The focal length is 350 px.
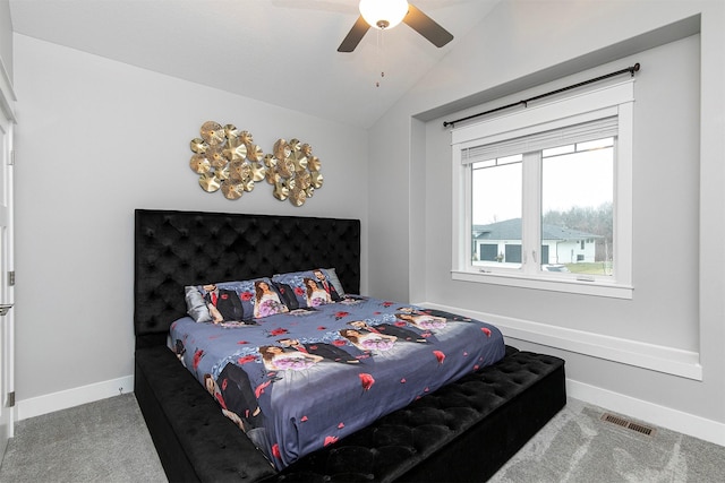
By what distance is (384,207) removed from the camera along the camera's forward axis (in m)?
4.12

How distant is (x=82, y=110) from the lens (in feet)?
8.42

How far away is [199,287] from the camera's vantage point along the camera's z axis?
9.37ft

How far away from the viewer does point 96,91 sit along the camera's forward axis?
262 cm

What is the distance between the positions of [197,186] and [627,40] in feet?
11.2

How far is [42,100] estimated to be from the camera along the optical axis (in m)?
2.42

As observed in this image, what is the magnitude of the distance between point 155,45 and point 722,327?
419cm

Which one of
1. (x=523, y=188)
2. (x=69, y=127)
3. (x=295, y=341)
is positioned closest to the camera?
(x=295, y=341)

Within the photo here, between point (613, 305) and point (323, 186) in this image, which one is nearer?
point (613, 305)

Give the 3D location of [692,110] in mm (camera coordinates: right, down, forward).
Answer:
(2122, -844, 2273)

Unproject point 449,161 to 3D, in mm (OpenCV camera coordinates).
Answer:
(910, -845, 3717)

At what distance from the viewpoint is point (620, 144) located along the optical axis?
256 centimetres

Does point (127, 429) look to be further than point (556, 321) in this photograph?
No

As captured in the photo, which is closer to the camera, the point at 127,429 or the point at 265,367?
the point at 265,367

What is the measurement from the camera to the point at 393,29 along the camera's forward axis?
119 inches

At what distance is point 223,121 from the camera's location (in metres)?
3.21

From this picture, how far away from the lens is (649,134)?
2449 mm

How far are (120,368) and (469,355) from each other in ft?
8.54

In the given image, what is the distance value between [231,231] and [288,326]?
116cm

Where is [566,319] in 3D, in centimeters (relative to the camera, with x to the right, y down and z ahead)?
(165, 63, 286)

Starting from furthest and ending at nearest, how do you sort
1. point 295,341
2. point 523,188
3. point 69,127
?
point 523,188
point 69,127
point 295,341

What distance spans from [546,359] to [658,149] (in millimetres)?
1626

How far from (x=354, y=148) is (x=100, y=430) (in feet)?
11.2
